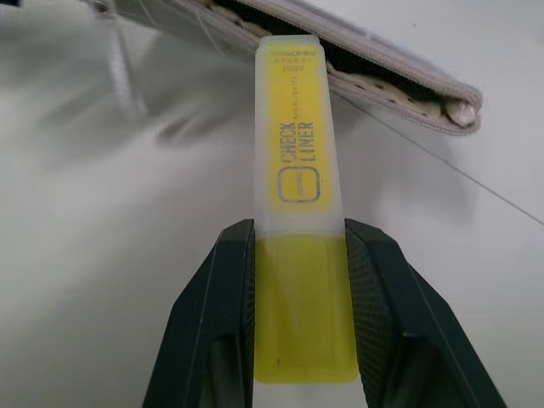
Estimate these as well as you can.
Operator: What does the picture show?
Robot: A gripper with dark jaws holds a yellow highlighter above a white surface, with a zippered item behind it.
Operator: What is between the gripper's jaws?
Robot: The yellow highlighter
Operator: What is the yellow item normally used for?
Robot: It is used to mark or highlight text in a bright colour.
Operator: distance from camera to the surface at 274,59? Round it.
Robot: 12 centimetres
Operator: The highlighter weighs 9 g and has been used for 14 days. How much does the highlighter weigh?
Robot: 9 g
